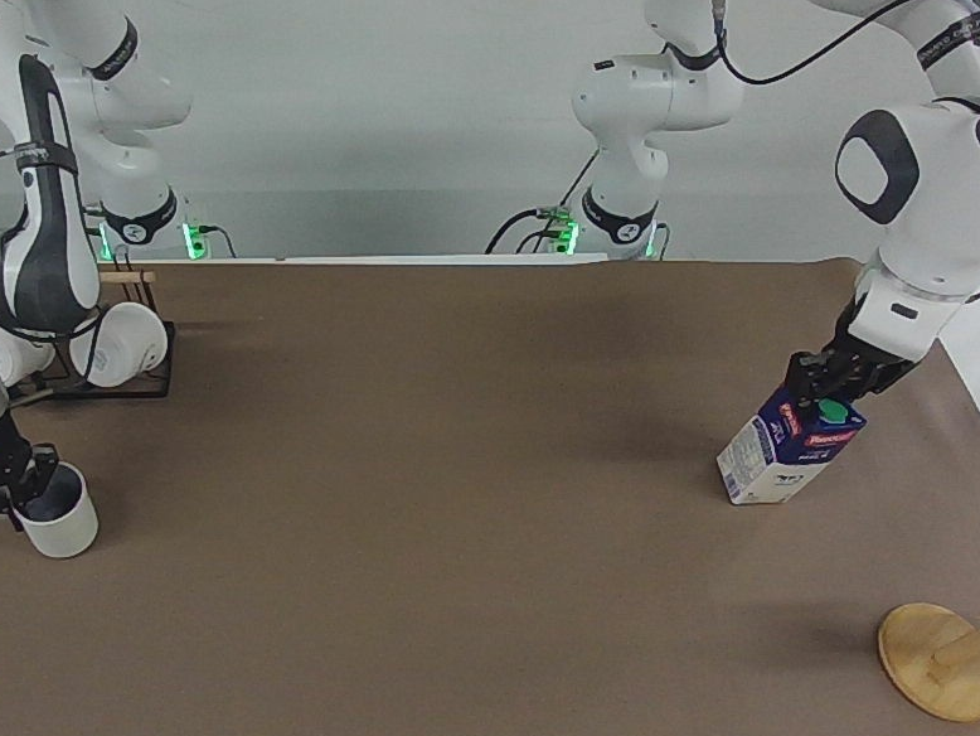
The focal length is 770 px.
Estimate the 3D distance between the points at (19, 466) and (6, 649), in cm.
21.7
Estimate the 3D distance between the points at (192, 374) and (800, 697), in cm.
86.4
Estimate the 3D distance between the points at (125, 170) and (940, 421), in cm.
124.5
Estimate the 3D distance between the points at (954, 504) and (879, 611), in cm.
21.5
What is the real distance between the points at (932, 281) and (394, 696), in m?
0.658
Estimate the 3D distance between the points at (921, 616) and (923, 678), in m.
0.077
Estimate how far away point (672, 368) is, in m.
1.129
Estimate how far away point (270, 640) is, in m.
0.884
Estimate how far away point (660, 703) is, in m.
0.853
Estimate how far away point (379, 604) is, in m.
0.914
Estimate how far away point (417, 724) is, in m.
0.837
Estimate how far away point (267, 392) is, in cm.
109.5
